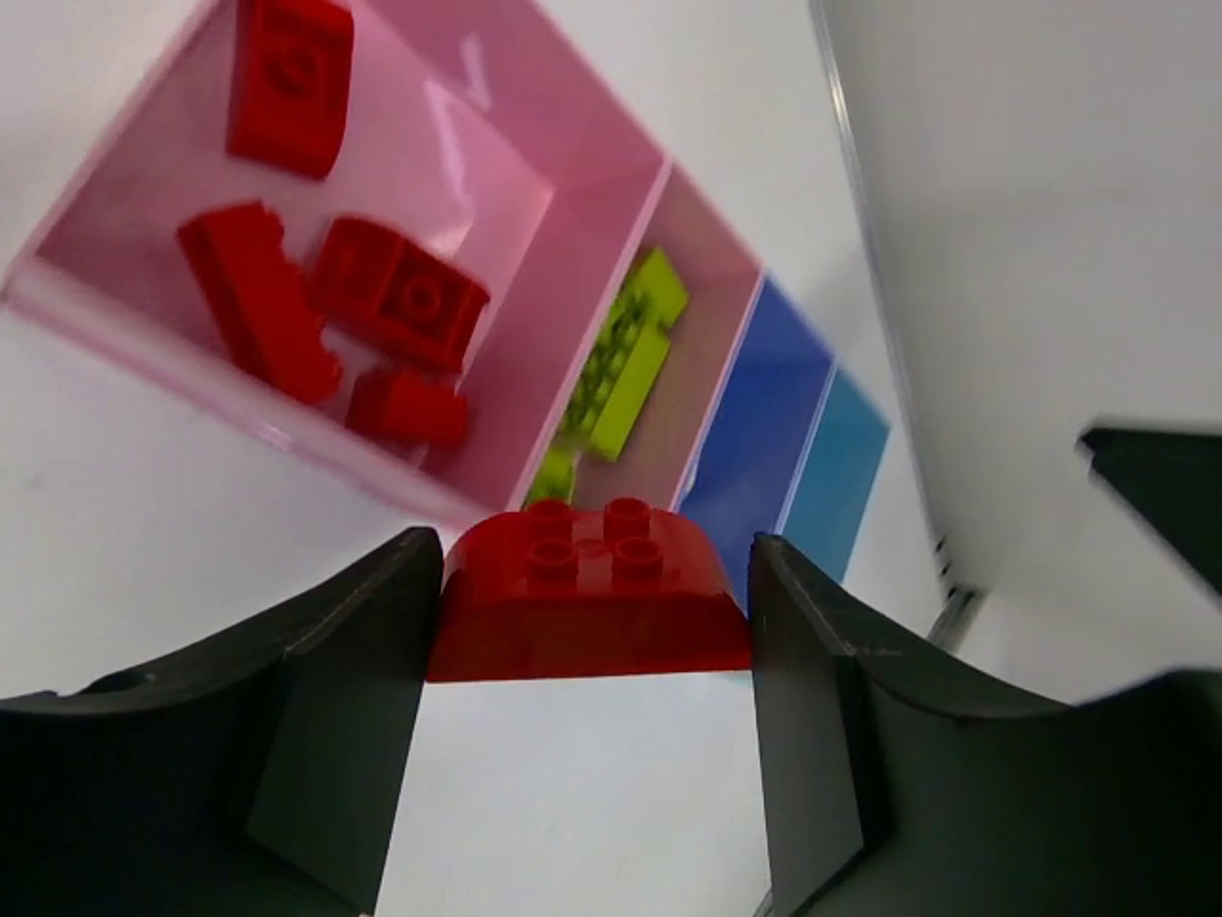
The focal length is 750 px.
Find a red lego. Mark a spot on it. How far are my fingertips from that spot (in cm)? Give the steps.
Where the fingertips would meet: pixel (580, 549), depth ≈ 14.9 cm
Red lego: pixel (558, 591), depth ≈ 13.2 cm
Forward = object depth - fingertip depth = 13.2 - 14.9 = -1.7 cm
Right of the fingertips ≈ -0.3 cm
Down from the fingertips ≈ 0.5 cm
Total distance = √(forward² + right² + down²) = √((-1.7)² + (-0.3)² + 0.5²) = 1.8 cm
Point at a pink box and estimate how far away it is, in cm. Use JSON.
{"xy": [489, 148], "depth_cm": 31.8}
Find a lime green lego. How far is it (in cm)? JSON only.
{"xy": [558, 476], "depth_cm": 32.6}
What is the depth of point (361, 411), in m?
0.277
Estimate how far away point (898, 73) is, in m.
0.537
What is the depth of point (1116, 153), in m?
0.482
